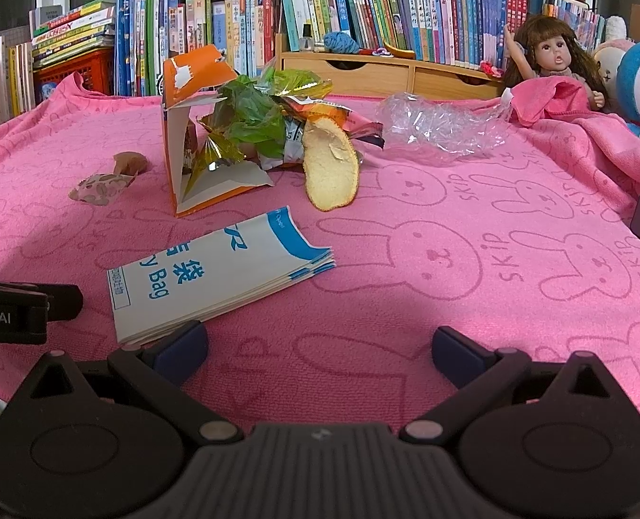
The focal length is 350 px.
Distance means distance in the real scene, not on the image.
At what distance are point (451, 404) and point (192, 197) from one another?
0.238 metres

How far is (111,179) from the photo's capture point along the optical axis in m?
0.275

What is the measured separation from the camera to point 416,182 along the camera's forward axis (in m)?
0.298

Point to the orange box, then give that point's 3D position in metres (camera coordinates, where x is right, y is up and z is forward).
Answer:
[180,151], at (-0.098, 0.075, 0.224)

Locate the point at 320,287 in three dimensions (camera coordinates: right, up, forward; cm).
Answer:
(0.0, -1.5, 18.6)

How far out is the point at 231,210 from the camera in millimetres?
251

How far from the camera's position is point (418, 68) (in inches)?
22.74

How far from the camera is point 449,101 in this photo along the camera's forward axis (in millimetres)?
575

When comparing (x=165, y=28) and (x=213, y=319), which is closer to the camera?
(x=213, y=319)

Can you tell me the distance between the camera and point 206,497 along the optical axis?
1.59 inches

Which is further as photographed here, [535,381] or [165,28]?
[165,28]

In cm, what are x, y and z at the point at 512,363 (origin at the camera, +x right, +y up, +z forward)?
(4.9, -2.7, 7.9)

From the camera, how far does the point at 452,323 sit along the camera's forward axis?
165mm

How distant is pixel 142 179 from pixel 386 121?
0.240m

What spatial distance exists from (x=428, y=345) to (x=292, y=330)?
6.3 centimetres

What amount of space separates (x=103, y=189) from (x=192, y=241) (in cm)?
14.7

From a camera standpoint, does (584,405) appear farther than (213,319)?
No

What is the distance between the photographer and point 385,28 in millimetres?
591
